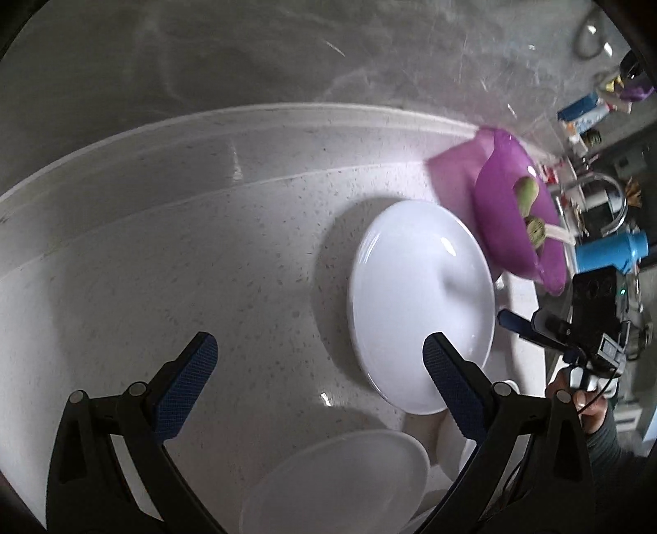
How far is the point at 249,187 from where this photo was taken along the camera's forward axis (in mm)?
222

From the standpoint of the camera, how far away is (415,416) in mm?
250

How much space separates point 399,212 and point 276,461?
0.937 feet

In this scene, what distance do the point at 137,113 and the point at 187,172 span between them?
0.083 m

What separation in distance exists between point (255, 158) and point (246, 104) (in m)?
0.058

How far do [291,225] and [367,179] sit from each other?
110mm

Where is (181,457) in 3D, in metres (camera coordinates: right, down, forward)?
(-0.131, 0.169, 0.153)

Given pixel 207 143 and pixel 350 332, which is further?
pixel 350 332

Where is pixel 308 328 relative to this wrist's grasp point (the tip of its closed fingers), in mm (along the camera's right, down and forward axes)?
(-16, 16, 92)

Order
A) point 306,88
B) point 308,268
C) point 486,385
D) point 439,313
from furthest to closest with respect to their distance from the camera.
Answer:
point 439,313 → point 308,268 → point 306,88 → point 486,385

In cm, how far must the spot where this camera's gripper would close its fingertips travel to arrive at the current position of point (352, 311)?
9.1

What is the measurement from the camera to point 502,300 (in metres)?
0.353

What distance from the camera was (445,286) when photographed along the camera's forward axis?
0.972 ft

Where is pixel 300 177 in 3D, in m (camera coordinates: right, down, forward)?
(-0.027, -0.095, 0.243)

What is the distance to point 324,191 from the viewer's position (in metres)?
0.252

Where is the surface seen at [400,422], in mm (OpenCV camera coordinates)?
(84, 171, 241)

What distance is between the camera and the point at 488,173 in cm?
28.8

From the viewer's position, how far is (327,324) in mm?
230

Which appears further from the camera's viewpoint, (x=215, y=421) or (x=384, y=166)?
(x=384, y=166)

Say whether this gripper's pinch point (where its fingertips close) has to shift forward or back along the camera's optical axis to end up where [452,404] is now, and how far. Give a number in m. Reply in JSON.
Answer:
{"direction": "back", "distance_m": 0.054}

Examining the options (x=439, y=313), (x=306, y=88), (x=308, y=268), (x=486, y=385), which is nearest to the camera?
(x=486, y=385)

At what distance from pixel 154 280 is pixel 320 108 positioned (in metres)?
0.210

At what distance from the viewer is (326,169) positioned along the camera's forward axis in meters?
0.257

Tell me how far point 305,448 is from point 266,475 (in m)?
0.049

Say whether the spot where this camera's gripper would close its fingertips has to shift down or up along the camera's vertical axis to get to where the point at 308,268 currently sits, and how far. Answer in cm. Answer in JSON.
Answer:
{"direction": "up", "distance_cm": 3.7}

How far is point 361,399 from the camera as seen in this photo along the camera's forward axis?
0.754 feet

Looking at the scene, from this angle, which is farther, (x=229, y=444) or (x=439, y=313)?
(x=439, y=313)
